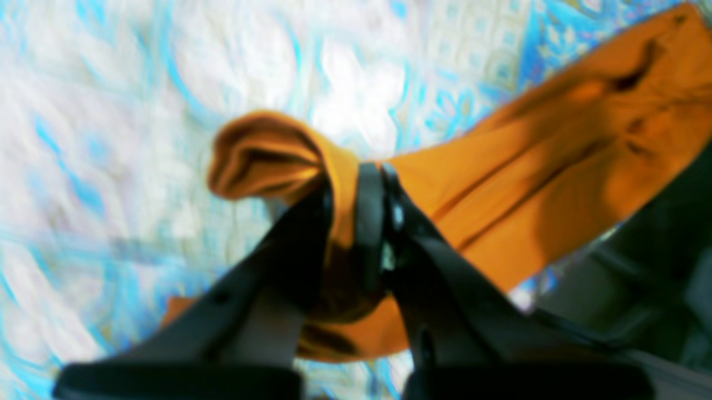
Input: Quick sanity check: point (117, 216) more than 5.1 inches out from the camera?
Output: yes
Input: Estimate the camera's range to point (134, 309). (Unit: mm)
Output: 200 millimetres
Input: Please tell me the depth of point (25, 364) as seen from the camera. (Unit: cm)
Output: 19.4 centimetres
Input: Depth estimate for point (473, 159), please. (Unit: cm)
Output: 22.3 centimetres
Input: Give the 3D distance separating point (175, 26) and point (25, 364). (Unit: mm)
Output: 246 millimetres
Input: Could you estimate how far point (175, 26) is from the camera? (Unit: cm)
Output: 19.9 centimetres
